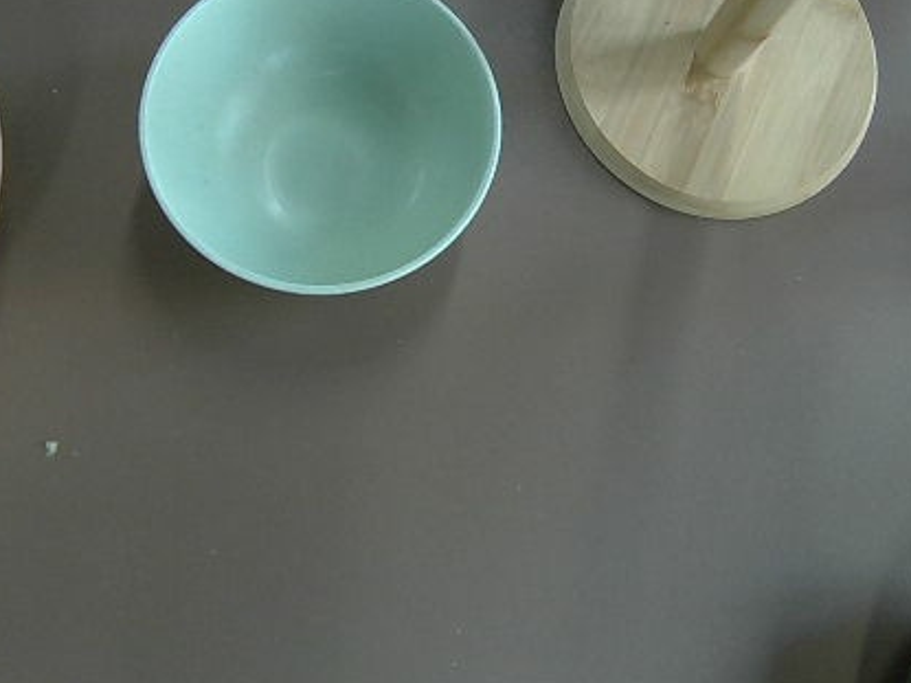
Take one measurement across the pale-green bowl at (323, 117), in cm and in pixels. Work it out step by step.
Actual span ≈ 13.2 cm
Edges: (141, 126), (499, 126)
Span in the image = 499 − 141 = 358 px
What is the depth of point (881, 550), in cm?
42.2
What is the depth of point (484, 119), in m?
0.394
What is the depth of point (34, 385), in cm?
39.9
